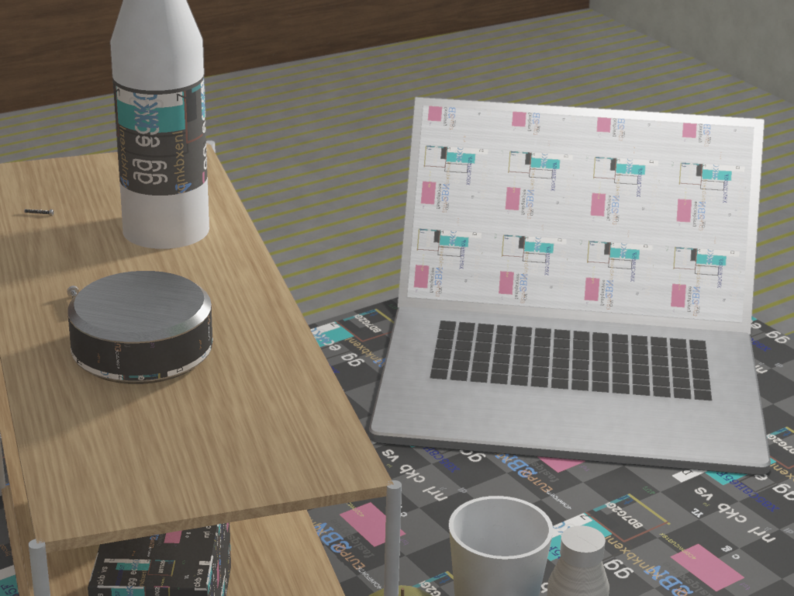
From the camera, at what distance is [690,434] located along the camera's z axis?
142.3 cm

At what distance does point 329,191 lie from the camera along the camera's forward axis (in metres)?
4.063

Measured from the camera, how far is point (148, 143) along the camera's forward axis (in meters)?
1.051

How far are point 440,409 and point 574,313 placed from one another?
225 millimetres

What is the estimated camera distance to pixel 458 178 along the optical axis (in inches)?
64.12

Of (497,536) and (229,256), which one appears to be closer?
(229,256)

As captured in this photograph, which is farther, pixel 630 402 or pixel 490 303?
pixel 490 303

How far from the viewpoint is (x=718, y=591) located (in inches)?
49.17

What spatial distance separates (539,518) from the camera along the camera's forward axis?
3.808ft

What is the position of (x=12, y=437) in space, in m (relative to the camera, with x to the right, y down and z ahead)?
(-0.277, 0.100, 1.143)

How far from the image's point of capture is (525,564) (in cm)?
111.8

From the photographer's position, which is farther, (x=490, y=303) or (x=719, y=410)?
(x=490, y=303)

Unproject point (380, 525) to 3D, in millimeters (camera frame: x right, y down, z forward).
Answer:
(-14, 188, 1314)

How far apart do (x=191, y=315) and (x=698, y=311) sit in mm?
784

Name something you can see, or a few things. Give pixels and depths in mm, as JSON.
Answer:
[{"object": "laptop", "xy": [578, 287], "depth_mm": 1607}]

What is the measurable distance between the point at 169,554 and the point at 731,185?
87.8 cm

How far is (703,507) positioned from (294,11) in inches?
144.58

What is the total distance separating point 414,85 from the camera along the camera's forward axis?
4735 mm
